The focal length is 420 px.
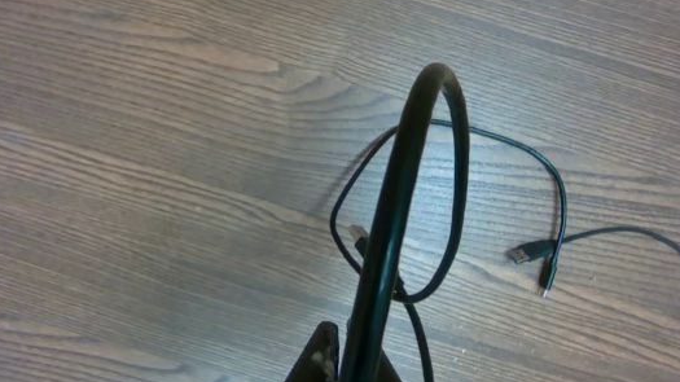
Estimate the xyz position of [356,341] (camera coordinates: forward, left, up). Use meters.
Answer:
(0.069, -0.003, -0.025)

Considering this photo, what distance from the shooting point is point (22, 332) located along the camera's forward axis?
37.4 centimetres

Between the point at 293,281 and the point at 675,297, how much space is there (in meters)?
0.36

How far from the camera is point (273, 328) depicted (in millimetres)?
377

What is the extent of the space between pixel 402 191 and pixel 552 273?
1.184ft

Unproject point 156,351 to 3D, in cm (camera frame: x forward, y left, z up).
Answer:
(37.6, 16.4, -14.4)

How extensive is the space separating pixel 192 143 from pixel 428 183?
213 mm

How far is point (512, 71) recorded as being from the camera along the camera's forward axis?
381 mm

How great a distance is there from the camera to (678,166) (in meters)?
0.38

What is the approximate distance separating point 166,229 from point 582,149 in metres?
0.38

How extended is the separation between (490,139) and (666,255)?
0.656 feet

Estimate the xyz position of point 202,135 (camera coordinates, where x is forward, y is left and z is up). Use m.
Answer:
(0.377, 0.122, 0.049)

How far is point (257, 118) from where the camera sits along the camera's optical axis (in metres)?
0.38

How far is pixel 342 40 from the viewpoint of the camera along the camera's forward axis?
1.243 feet

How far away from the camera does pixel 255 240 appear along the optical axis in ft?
1.24

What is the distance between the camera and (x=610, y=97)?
0.38 meters

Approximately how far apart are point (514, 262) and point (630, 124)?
0.549 feet

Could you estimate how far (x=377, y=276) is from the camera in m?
0.07
